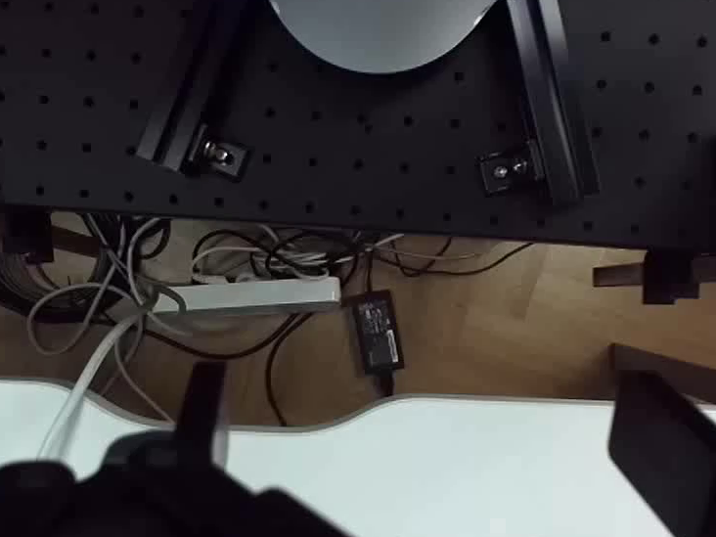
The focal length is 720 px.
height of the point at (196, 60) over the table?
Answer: 0.6 inches
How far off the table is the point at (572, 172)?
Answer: 1.1 inches
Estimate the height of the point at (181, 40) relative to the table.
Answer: 0.6 inches
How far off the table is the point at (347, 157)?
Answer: 0.0 inches
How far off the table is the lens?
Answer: 19.7 inches
